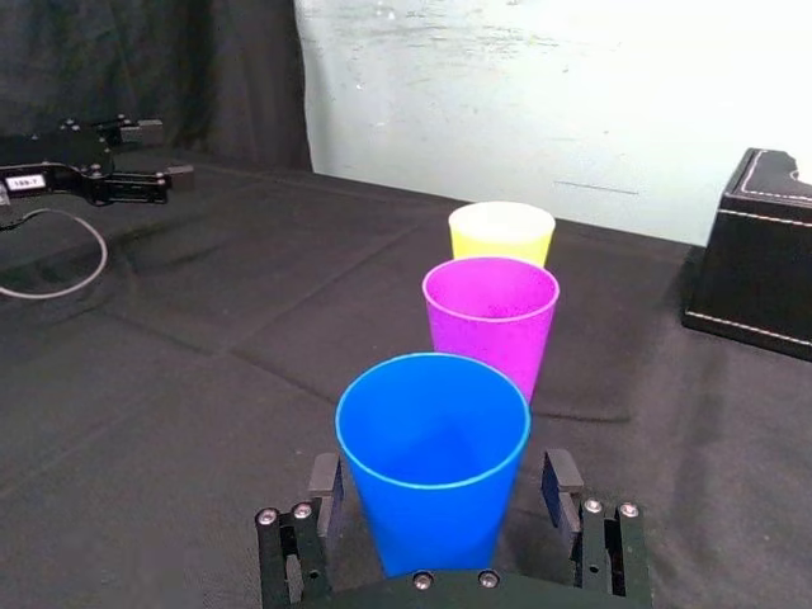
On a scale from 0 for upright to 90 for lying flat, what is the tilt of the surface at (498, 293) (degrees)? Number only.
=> 5
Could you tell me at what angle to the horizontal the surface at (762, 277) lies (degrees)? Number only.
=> 88
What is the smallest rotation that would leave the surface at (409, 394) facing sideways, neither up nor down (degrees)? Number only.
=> 7
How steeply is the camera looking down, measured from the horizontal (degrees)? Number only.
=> 31
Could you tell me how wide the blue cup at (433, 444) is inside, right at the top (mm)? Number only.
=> 60
